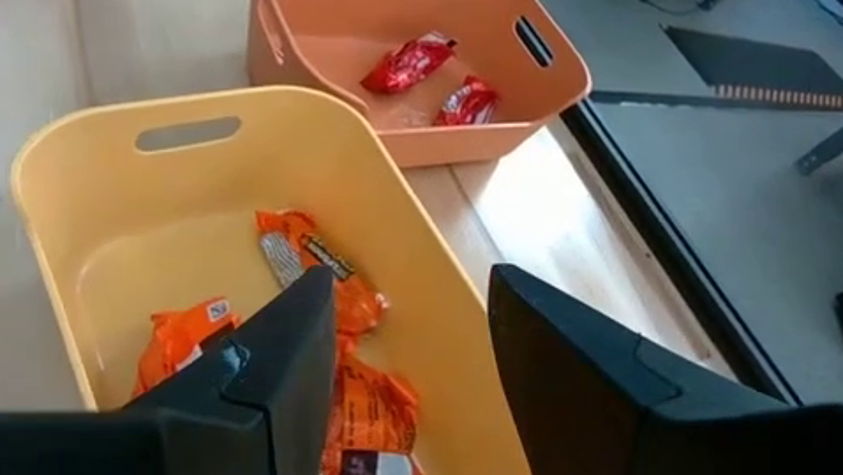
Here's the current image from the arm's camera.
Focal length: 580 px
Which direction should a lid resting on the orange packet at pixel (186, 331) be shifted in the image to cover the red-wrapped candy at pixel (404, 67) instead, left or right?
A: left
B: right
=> B
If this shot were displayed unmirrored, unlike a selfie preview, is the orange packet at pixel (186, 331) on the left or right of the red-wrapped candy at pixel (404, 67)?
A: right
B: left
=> B
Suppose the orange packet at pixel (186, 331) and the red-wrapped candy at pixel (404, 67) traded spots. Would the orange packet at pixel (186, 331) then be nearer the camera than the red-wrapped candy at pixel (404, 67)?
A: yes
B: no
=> B
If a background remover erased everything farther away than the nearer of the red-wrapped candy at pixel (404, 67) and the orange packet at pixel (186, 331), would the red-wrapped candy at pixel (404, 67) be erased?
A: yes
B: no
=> A
